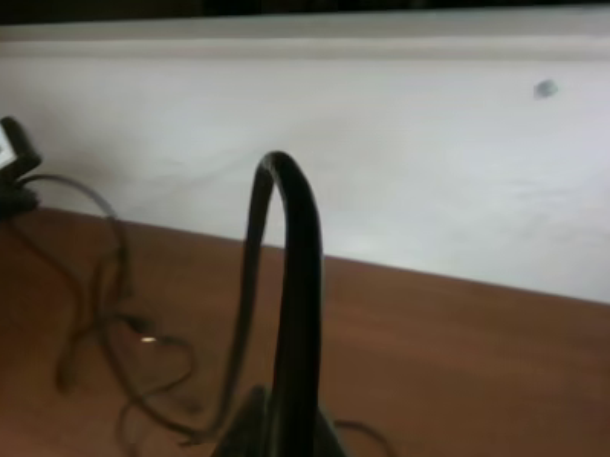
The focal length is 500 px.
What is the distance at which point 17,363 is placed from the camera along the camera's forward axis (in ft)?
2.586

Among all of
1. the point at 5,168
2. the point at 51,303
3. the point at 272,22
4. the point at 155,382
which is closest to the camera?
the point at 5,168

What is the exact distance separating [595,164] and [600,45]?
13.7 cm

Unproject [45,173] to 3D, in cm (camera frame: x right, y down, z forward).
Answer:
(-52.4, -11.1, 97.5)

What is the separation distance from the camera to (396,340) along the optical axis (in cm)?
71.8

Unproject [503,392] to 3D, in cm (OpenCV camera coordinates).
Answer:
(25.4, 21.0, 64.4)

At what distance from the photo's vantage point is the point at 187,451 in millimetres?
648

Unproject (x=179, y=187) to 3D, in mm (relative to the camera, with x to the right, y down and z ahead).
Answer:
(-218, -71, 852)

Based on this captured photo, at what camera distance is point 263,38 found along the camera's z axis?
0.595 meters

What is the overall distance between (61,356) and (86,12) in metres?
0.540

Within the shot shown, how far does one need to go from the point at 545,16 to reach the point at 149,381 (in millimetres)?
686

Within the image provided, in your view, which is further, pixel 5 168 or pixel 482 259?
pixel 482 259

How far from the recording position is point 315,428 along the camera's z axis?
0.074 metres

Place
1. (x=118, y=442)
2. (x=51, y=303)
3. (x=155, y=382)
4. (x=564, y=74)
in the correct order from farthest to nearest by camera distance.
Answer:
(x=51, y=303), (x=155, y=382), (x=118, y=442), (x=564, y=74)

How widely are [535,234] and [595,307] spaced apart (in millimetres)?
156

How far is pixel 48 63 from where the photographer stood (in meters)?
0.733

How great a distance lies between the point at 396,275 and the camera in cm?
79.6

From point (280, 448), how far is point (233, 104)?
0.640 metres

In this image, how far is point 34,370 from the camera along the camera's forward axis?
0.771 meters

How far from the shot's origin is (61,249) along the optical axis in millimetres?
961

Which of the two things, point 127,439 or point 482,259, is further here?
point 482,259

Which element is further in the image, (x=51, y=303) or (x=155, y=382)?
(x=51, y=303)

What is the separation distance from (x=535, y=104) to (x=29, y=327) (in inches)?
33.00
